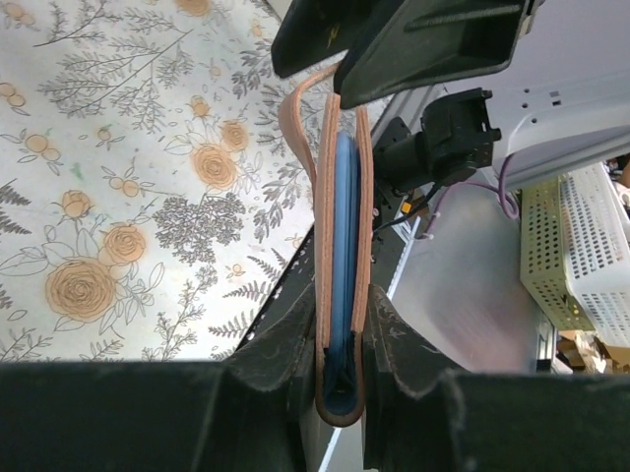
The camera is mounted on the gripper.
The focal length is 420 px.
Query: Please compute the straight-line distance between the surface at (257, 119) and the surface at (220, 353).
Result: 22.6 centimeters
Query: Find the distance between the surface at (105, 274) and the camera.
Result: 29.2 centimeters
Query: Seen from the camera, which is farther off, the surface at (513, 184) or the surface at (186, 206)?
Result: the surface at (513, 184)
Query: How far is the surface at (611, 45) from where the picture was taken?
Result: 59.8 centimeters
